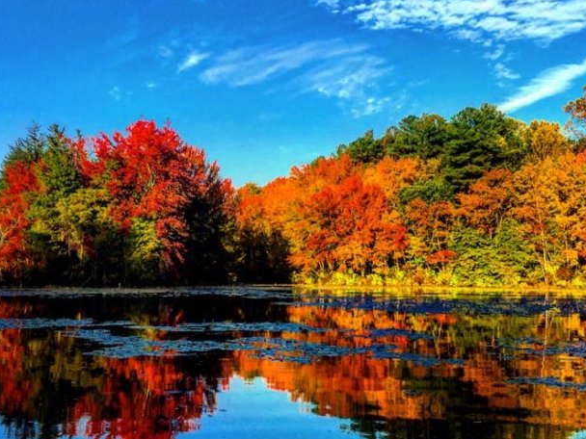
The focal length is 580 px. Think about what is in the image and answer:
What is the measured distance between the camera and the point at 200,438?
6940 millimetres

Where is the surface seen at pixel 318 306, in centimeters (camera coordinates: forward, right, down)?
(2835, 121, 423)

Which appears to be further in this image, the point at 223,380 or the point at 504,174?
the point at 504,174

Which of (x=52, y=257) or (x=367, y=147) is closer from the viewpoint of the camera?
(x=52, y=257)

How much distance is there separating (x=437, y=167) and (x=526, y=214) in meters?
10.4

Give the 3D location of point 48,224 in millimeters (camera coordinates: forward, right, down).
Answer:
(45375, -19622, 425)

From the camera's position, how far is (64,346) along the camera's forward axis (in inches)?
537

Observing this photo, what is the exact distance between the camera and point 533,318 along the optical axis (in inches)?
908

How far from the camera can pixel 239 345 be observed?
14.9 metres

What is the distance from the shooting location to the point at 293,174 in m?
75.3

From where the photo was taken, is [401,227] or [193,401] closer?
[193,401]

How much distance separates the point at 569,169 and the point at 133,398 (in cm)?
4674

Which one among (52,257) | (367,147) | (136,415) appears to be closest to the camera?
(136,415)

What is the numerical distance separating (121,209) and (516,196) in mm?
32668

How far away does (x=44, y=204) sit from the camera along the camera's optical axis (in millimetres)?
46729

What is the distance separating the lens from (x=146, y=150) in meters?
46.3

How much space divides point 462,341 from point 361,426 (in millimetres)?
9138

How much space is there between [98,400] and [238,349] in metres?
5.84

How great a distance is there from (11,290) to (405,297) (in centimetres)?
2644

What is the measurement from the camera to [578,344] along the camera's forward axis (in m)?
15.7

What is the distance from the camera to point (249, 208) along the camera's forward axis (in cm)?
6794

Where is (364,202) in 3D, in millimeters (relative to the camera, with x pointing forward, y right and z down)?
(52216, 6306, -1488)

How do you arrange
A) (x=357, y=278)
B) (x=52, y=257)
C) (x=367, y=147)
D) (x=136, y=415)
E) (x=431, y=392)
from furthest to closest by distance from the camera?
(x=367, y=147)
(x=357, y=278)
(x=52, y=257)
(x=431, y=392)
(x=136, y=415)
